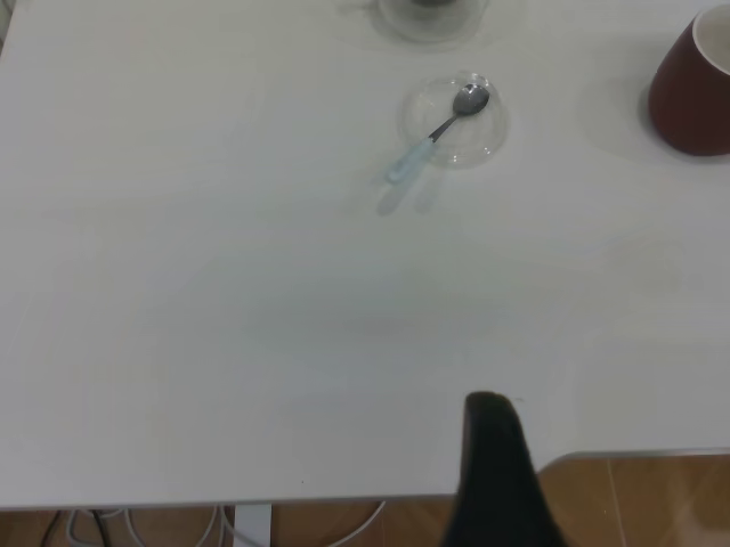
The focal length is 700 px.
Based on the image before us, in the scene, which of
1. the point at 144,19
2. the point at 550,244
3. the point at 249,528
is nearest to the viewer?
the point at 550,244

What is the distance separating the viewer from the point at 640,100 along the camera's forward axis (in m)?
0.587

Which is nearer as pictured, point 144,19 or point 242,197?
point 242,197

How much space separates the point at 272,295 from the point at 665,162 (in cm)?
32.8

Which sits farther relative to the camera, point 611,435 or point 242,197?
point 242,197

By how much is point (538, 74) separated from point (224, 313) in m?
0.332

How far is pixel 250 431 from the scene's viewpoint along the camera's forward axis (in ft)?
1.539

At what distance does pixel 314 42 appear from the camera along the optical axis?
2.011 feet

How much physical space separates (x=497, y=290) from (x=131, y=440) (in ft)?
0.900

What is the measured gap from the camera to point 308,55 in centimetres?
60.6

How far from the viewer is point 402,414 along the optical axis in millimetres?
474

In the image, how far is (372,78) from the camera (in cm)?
59.7

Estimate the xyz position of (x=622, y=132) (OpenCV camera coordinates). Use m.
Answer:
(0.203, -0.122, 0.573)

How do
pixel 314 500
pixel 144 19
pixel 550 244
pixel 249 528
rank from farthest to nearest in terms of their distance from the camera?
pixel 249 528 > pixel 144 19 > pixel 550 244 > pixel 314 500

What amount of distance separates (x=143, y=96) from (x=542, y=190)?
33.7 cm

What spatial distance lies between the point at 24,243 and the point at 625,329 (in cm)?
44.6

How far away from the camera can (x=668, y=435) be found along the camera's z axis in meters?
0.469

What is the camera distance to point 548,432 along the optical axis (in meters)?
0.469

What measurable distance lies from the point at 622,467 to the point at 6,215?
1107 millimetres

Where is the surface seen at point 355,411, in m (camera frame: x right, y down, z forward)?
(-0.012, 0.089, 0.474)

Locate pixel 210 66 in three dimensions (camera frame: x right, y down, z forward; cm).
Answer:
(-13.9, -18.4, 60.0)

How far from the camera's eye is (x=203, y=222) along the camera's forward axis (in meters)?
0.536
